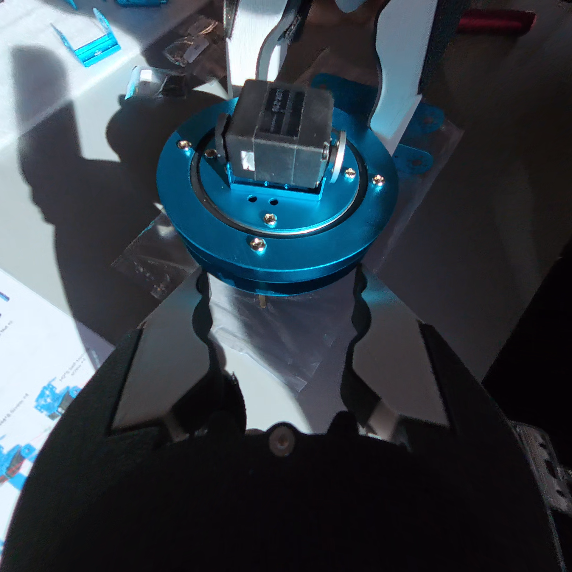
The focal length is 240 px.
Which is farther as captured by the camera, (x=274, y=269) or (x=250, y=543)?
(x=274, y=269)

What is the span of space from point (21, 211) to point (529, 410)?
47.9cm

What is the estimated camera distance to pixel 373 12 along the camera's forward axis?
28.8cm

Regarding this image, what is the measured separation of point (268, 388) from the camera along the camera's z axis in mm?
168

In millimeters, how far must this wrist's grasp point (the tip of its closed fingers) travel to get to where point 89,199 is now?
186

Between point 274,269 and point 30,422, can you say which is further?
point 30,422

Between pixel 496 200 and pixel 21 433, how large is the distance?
1.332 feet

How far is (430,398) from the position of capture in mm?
64

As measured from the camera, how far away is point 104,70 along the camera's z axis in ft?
0.81

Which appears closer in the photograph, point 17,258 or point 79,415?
point 79,415

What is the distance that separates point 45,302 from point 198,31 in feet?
1.05

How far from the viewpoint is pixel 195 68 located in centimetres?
25.2

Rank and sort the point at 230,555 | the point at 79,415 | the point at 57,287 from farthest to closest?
1. the point at 57,287
2. the point at 79,415
3. the point at 230,555

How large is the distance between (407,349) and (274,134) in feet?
0.30

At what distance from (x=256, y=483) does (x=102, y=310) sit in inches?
7.42

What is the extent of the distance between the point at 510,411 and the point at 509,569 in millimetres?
267

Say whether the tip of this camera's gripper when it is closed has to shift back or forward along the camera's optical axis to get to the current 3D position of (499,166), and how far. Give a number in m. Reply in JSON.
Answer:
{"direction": "forward", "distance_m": 0.077}

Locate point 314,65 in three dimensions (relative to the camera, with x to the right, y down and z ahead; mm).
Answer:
(31, -238, 260)

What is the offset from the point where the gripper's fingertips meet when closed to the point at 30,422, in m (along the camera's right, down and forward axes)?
(-0.165, 0.103, 0.003)

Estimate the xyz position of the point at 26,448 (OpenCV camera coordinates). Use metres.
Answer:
(-0.163, 0.102, 0.151)

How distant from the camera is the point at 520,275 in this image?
0.654 ft

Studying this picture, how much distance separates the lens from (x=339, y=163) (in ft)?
0.34

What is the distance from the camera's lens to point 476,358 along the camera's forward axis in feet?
0.59

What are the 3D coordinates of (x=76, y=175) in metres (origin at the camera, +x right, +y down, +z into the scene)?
(-0.185, -0.098, 0.211)

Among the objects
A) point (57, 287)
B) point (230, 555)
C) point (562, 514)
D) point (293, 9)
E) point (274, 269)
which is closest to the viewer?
point (230, 555)

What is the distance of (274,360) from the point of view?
173 mm

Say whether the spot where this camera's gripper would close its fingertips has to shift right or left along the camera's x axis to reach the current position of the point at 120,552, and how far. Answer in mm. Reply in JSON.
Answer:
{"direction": "left", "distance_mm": 26}
